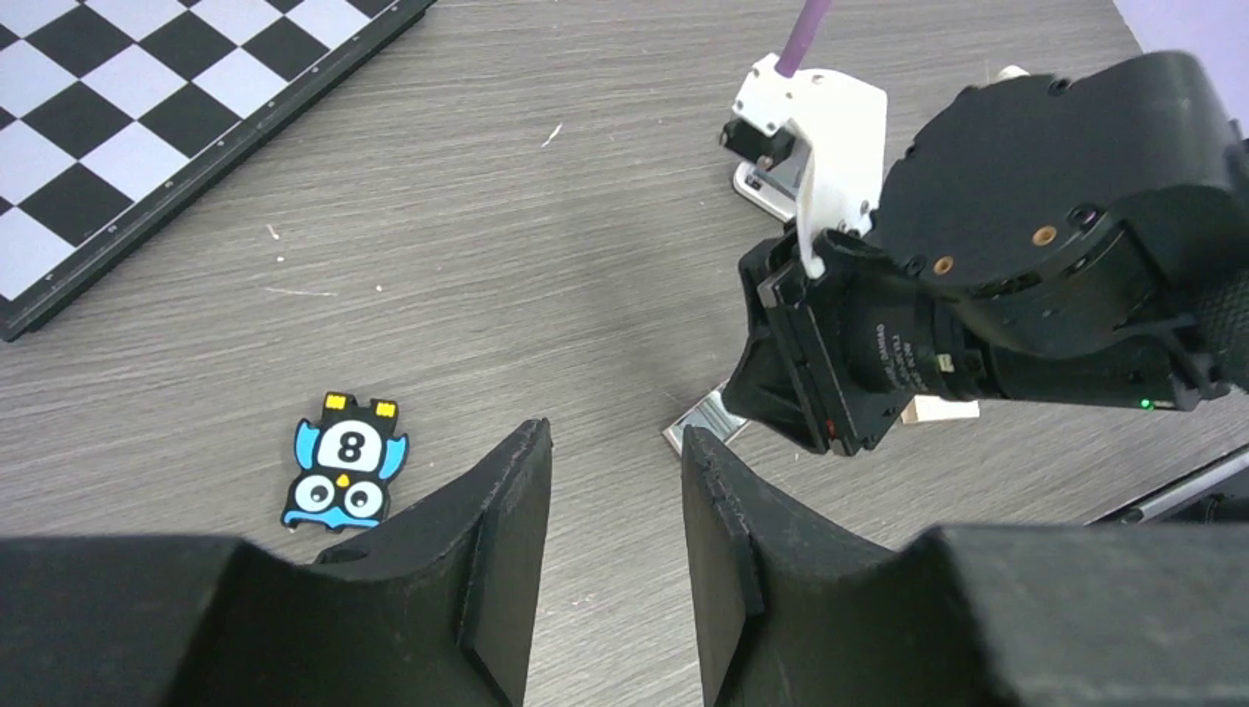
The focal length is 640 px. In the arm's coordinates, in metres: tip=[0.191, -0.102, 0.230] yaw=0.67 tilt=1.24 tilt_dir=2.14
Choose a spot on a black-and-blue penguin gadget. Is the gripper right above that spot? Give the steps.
Black-and-blue penguin gadget: at (346, 461)
Where the gripper would land: (509, 524)
Offset right in the picture ~ -0.085 m
Offset up in the picture ~ 0.026 m
Picture right, in the arm's axes = (cos(yaw), sin(yaw)) = (cos(0.67), sin(0.67)) = (0.784, 0.621)
Picture up, in the arm's axes = (-sin(yaw), cos(yaw)) = (-0.621, 0.784)
Move = offset right * picture right + offset up * picture up = -0.085 * (0.784, 0.621) + 0.026 * (-0.621, 0.784) = (-0.083, -0.032) m
Goal = tip + move = (0.191, -0.102) + (-0.083, -0.032) = (0.108, -0.134) m
Length of the move = sqrt((-0.083)**2 + (-0.032)**2) = 0.089 m
Lined up (within 0.02 m)? 0.089 >= 0.02, so no
